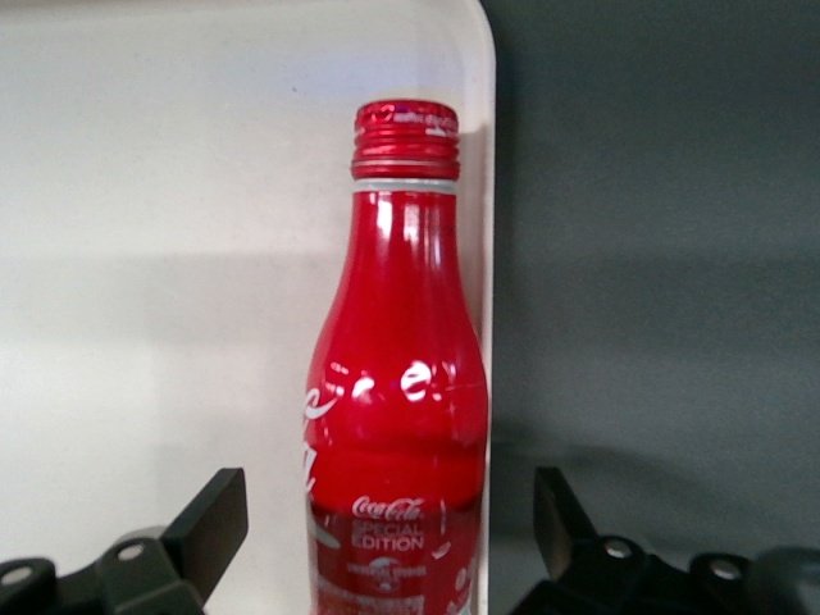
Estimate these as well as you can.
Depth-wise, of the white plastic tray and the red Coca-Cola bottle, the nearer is the red Coca-Cola bottle.
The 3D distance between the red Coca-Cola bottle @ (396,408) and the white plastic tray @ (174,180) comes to 12 cm.
